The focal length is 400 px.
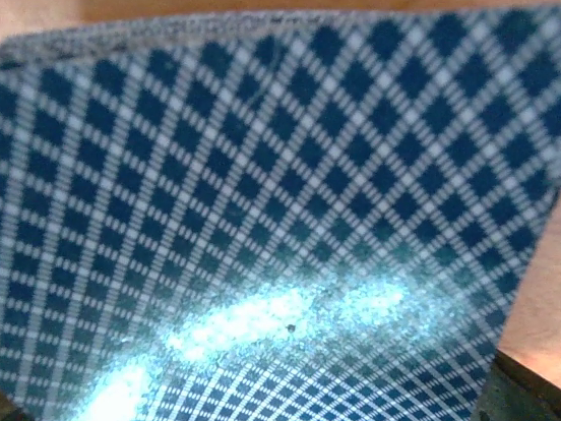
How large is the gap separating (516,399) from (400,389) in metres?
0.023

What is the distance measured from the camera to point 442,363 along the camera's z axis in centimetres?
5.3

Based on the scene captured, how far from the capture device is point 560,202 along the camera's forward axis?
0.215ft

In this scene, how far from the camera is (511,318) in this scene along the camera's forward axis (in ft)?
0.279

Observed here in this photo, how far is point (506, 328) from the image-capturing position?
8.7 cm

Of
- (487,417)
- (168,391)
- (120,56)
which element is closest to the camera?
(120,56)

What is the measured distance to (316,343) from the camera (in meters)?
0.051

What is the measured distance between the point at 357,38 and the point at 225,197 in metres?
0.018

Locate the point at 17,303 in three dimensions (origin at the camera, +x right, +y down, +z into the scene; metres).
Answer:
(-0.027, 0.009, 0.041)

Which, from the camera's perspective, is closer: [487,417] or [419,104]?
[419,104]

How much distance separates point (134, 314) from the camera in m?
0.045

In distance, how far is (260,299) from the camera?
0.047 m

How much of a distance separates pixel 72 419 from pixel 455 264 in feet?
0.174

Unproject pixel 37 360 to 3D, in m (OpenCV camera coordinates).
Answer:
(-0.028, 0.017, 0.046)

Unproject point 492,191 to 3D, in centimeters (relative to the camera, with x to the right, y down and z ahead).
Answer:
(1.9, -0.2, 3.5)

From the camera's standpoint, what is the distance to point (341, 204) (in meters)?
0.039

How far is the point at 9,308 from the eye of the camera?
41mm

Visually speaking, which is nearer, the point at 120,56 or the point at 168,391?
the point at 120,56

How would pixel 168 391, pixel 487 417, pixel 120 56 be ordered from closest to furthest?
pixel 120 56
pixel 168 391
pixel 487 417

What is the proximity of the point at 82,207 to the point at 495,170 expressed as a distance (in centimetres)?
3.7

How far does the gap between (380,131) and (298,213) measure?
0.46 inches
